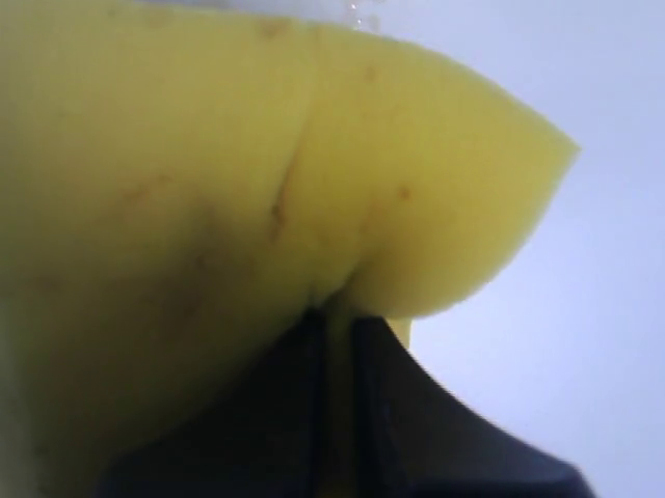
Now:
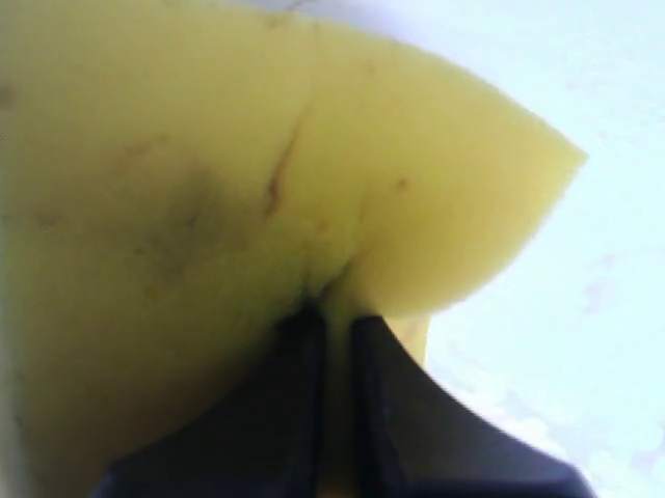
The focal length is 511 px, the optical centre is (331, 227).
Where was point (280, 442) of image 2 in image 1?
on the gripper
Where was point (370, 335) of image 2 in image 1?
on the gripper
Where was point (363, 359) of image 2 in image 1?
on the gripper
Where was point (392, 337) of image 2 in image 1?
on the gripper
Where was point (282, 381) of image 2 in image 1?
on the gripper
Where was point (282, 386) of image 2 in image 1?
on the gripper
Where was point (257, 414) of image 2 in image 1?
on the gripper
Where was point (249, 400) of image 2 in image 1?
on the gripper
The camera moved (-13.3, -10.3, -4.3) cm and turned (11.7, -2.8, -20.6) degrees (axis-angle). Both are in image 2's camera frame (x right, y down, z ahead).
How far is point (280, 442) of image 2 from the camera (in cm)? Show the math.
In image 1: it moves with the camera, so can't triangulate
Depth ≈ 6.2 cm
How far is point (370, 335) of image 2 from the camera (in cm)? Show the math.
In image 1: it moves with the camera, so can't triangulate
Depth ≈ 10.0 cm
